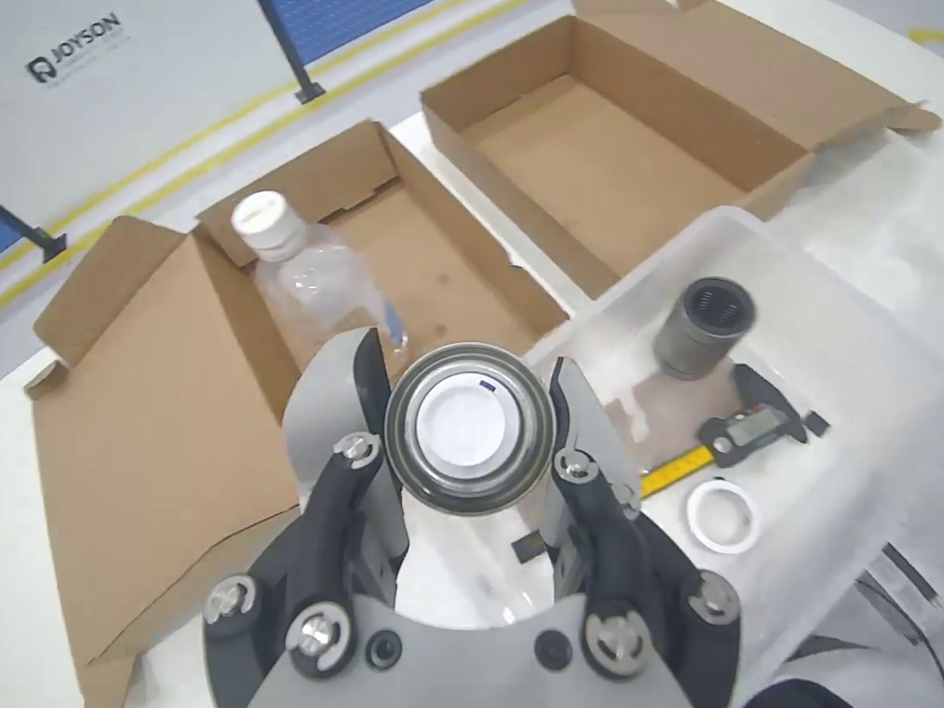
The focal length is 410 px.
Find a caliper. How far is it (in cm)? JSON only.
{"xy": [751, 428], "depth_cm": 28.8}
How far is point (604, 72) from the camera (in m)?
0.455
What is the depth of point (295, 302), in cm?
24.6
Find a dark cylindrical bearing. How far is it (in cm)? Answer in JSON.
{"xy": [702, 326], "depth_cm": 26.7}
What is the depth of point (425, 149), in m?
0.484
